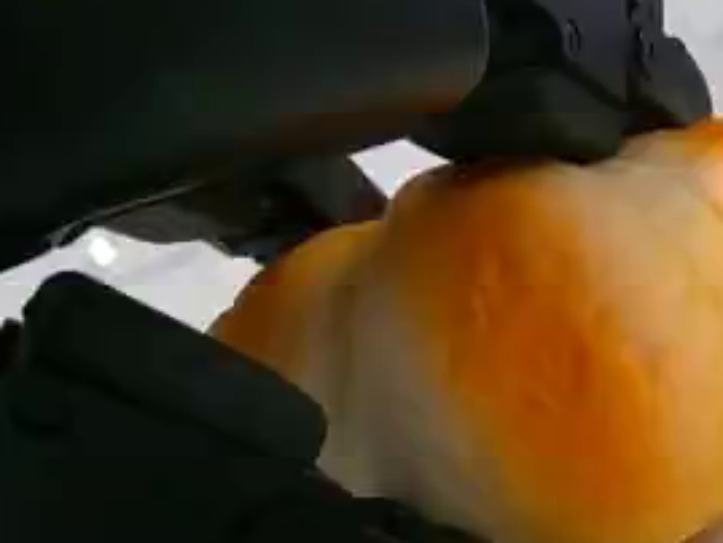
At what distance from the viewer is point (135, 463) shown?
0.086m

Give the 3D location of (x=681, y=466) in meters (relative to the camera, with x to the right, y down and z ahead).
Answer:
(0.035, 0.021, 0.112)

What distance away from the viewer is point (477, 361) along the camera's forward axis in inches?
4.52

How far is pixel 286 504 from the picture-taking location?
8.9 centimetres

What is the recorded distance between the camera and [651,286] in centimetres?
11.7

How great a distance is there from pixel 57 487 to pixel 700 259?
0.244ft

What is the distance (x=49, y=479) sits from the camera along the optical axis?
84 millimetres

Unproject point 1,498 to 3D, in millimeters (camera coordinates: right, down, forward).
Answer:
(-27, 17, 83)

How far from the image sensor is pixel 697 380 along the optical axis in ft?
0.376

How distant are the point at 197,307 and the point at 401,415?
15.0 centimetres

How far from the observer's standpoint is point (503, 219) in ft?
0.390

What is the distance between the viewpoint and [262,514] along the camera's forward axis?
0.088 m

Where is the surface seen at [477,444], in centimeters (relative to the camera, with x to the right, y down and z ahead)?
(1.3, 1.9, 11.4)

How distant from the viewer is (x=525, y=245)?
0.117 m
